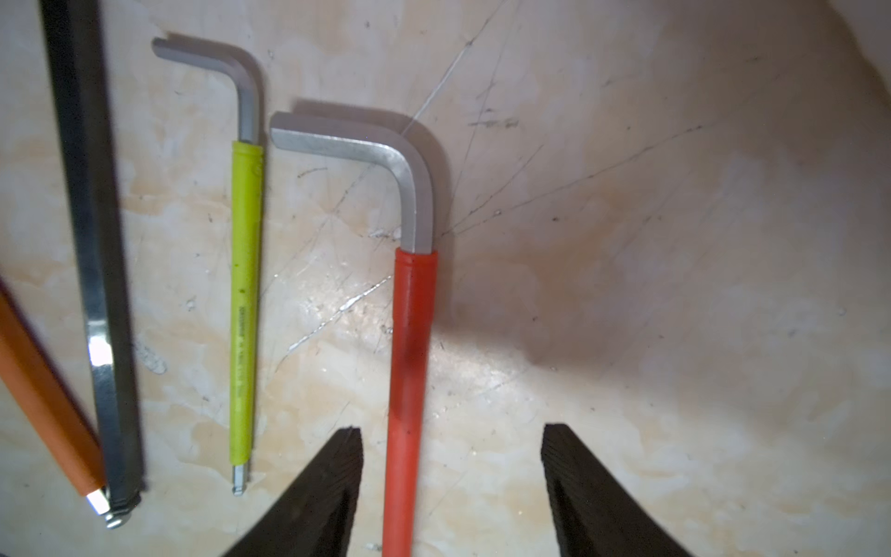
The gripper, to aim squarely at the red hex key at (x=409, y=362), must move in the image up.
In the gripper's forward direction, the gap from the tips to the red hex key at (x=409, y=362) measures 23 millimeters.
